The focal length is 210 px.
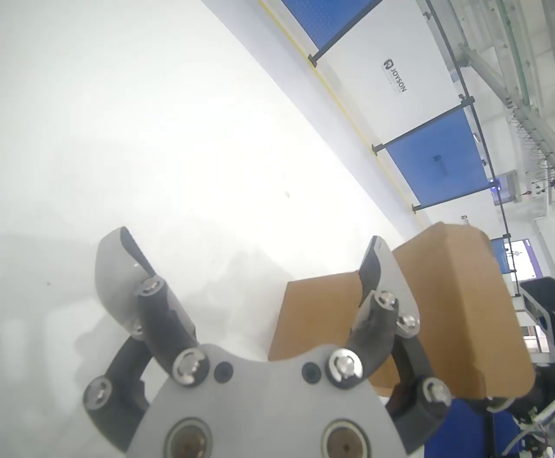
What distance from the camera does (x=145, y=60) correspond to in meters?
0.181

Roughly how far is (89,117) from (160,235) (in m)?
0.097

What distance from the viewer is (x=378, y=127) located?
279.1 cm

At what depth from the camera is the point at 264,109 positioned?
0.287 m

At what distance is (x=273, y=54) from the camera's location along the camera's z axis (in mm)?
1874

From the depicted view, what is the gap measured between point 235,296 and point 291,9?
10.289 ft

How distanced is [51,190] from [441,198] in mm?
4221

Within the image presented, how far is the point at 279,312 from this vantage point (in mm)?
206

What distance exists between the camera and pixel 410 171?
3041 mm

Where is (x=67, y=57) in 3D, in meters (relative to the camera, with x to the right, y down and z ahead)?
(-0.151, -0.128, 0.136)

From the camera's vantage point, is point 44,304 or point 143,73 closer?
point 44,304

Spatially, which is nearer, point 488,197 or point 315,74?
point 315,74

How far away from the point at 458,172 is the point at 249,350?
388.2 centimetres

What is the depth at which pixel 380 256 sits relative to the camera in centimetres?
10.7

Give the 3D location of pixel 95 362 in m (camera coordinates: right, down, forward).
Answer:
(-0.097, 0.075, 0.109)

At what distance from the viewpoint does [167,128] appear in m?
0.178

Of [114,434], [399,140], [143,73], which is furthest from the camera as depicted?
[399,140]

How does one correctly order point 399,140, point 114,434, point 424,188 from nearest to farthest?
1. point 114,434
2. point 399,140
3. point 424,188

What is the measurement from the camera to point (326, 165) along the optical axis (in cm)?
36.9

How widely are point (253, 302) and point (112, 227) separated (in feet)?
0.409

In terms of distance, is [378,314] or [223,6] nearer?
[378,314]

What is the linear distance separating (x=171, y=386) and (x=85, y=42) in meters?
0.246

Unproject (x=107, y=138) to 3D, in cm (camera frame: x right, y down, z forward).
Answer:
(-11.7, -6.5, 14.4)
